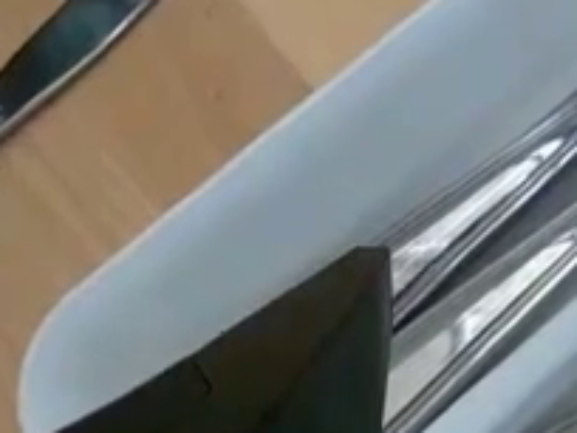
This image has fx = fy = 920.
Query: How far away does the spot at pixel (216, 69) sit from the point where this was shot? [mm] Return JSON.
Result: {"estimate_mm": 240}
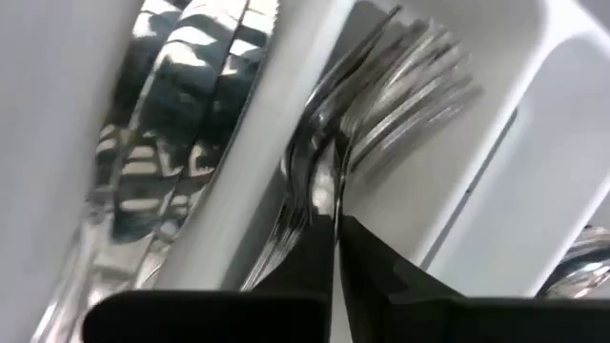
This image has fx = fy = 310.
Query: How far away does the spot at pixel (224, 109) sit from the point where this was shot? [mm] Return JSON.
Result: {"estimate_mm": 97}
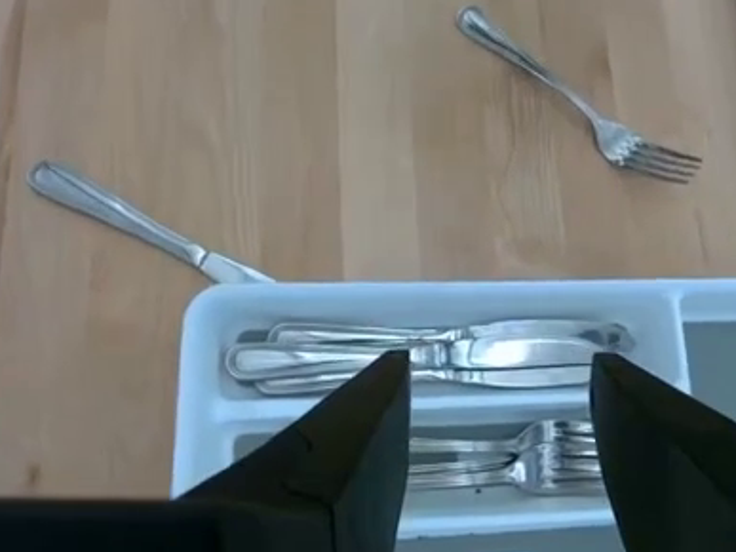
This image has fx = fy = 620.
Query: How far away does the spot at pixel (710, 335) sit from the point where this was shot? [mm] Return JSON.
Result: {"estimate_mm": 361}
